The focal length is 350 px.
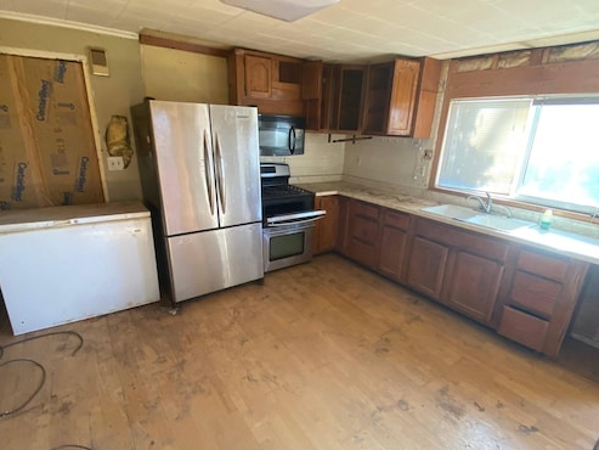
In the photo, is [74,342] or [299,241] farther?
[299,241]

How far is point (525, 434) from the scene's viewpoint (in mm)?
1884

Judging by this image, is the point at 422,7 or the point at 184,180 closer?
the point at 422,7

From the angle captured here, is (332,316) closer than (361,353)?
No

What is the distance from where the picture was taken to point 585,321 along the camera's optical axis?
2.67 m

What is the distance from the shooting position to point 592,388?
2.21m

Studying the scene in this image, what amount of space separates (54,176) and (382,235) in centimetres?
295

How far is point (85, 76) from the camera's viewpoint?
2942 millimetres

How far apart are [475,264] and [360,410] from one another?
150 centimetres

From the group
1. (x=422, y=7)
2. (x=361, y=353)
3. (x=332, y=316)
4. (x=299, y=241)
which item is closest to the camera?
(x=422, y=7)

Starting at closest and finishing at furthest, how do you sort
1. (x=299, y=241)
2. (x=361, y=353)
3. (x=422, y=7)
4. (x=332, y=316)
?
(x=422, y=7) → (x=361, y=353) → (x=332, y=316) → (x=299, y=241)

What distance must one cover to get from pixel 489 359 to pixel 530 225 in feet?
3.69

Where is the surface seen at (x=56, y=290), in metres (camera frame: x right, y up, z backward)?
(-1.80, -0.49, -2.68)

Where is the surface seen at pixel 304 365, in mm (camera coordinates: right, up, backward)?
(37, -962, -2390)

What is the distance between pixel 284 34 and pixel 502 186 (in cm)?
226

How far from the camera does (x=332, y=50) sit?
10.7 feet

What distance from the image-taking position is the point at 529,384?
2234mm

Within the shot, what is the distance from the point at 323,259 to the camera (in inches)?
162

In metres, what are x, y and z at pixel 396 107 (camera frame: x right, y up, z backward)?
(0.93, 1.12, -3.38)

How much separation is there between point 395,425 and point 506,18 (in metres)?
2.52

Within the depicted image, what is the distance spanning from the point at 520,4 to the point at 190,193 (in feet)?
8.25

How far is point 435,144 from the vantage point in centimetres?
354

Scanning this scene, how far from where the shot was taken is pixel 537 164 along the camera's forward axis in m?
2.86
